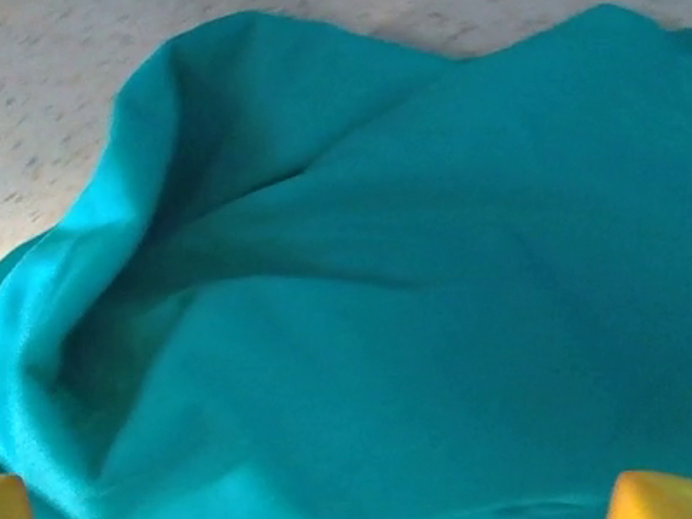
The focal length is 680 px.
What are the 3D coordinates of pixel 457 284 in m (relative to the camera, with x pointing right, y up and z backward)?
(0.029, -0.007, -0.180)

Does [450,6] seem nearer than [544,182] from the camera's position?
No

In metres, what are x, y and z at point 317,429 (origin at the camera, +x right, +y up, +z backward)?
(-0.007, -0.039, -0.155)

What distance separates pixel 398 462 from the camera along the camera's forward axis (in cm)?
15.6

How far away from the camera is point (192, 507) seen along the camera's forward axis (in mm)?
144

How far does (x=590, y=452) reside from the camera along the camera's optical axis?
0.17m

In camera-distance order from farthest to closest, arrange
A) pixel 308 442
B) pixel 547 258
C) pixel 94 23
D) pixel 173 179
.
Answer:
pixel 94 23 > pixel 173 179 > pixel 547 258 > pixel 308 442

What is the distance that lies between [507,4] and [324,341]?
160 millimetres

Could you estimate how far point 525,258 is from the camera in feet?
0.60

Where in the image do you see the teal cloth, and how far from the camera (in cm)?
(445, 355), 16.9 cm

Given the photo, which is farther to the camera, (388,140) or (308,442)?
(388,140)

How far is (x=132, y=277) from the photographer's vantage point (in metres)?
0.19

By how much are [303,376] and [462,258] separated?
56 mm

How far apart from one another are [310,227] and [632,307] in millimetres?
89

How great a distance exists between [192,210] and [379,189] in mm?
59

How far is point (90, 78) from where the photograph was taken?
26.9cm

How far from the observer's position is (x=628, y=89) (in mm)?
186

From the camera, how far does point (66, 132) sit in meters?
0.27
